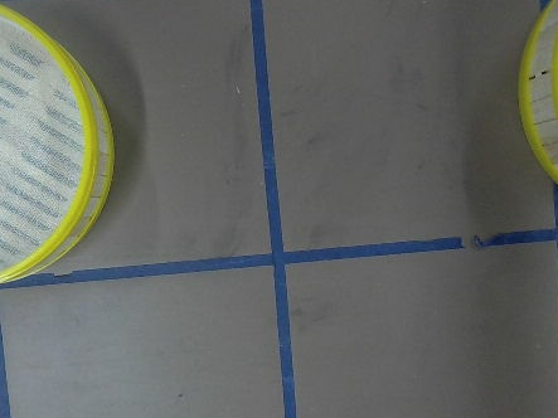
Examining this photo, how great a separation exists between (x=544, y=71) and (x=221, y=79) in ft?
0.822

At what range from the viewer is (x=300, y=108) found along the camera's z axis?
19.15 inches

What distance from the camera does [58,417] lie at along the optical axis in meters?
0.483

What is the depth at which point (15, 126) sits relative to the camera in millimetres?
452

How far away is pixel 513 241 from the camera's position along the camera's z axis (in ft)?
1.629

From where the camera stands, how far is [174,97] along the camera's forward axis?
48.2 centimetres

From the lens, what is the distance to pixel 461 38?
0.492 m

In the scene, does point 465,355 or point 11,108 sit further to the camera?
point 465,355

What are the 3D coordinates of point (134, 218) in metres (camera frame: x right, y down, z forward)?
(-0.121, 0.008, 0.482)

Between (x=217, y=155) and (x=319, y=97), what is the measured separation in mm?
97

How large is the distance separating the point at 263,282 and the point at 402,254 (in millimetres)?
118

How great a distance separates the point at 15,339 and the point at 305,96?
0.318m

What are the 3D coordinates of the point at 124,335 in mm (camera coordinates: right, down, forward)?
(-131, 107, 484)

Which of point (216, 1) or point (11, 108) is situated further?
point (216, 1)

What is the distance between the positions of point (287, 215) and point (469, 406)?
0.734 feet

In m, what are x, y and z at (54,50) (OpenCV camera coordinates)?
(-0.162, -0.115, 0.418)

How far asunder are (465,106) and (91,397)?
0.398 m

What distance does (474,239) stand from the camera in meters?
0.495

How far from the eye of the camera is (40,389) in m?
0.482

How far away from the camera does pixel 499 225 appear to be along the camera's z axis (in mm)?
496
